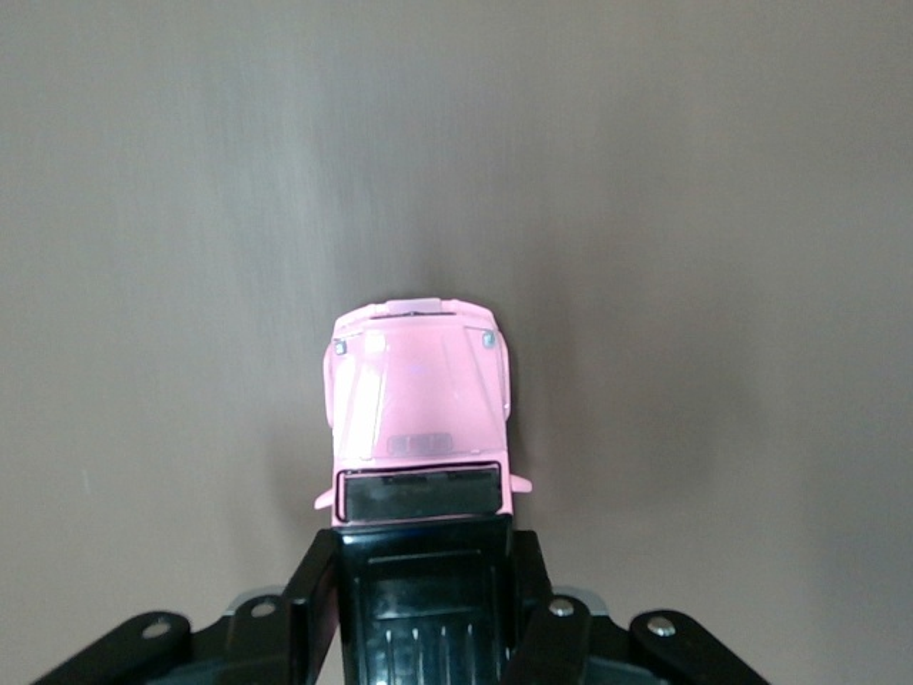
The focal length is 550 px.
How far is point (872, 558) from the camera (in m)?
0.184
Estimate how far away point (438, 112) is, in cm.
16.2
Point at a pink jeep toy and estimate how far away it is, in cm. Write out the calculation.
Position in the image: (417, 374)
Opposite edges: (407, 299), (424, 518)
Span in pixels = √((424 − 407)² + (518 − 299)²) = 220 px
Actual span ≈ 5.9 cm
Distance = focal length × actual span / span in pixels = 550 × 5.9 / 220 = 14.8 cm
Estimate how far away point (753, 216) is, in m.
0.170
